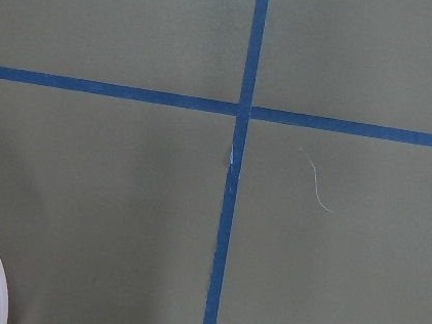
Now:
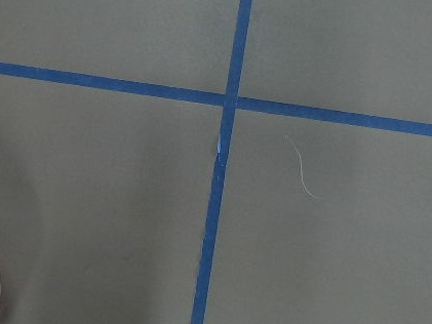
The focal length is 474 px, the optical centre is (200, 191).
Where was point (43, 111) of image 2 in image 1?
[52, 118]
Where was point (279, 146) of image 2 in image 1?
[293, 157]
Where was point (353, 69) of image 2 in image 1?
[371, 79]
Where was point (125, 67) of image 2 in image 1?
[136, 74]
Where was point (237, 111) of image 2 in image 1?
[251, 121]
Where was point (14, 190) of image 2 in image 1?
[22, 199]
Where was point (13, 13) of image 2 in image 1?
[22, 17]
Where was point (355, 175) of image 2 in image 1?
[371, 189]
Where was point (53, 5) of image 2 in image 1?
[63, 9]
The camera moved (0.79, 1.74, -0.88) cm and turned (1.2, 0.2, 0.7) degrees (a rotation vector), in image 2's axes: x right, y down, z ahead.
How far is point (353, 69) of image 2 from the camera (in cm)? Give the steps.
Same point in image 1: (371, 79)
Lens distortion: small
With the camera's turn undone = (371, 79) rotated by (-1.2, -0.2, -0.7) degrees = (367, 88)
Shift in y = 88 - 69 = 19 px
Pixels from centre = 88 - 191 = -103 px
Depth = (focal length × move down - pixels from centre × move ahead) / shift = (474 × 1.74 - (-103) × (-0.88)) / 19 = (824.76 - 90.64) / 19 = 734.12 / 19 = 38.6 cm
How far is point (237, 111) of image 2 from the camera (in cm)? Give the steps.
Same point in image 1: (251, 121)
Lens distortion: small
With the camera's turn undone = (251, 121) rotated by (-1.2, -0.2, -0.7) degrees = (248, 131)
Shift in y = 131 - 111 = 20 px
Pixels from centre = 131 - 191 = -60 px
Depth = (focal length × move down - pixels from centre × move ahead) / shift = (474 × 1.74 - (-60) × (-0.88)) / 20 = (824.76 - 52.8) / 20 = 771.96 / 20 = 38.6 cm
